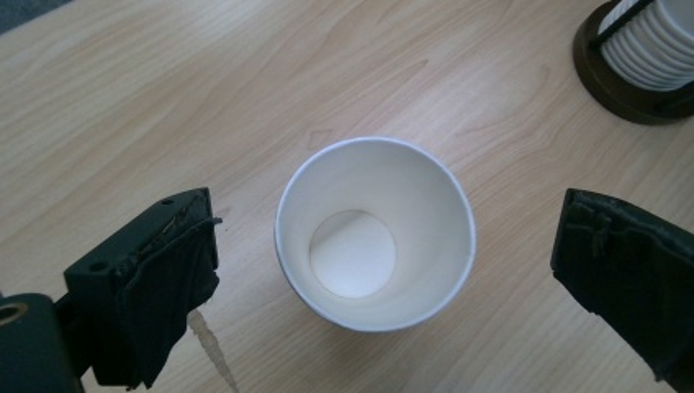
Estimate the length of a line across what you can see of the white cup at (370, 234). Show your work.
Real size ≈ 7.4 cm
Endpoints: (275, 234), (473, 234)
Size in the image = 473 - 275 = 198 px
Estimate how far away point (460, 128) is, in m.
0.250
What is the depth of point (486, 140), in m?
0.249
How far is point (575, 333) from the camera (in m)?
0.217
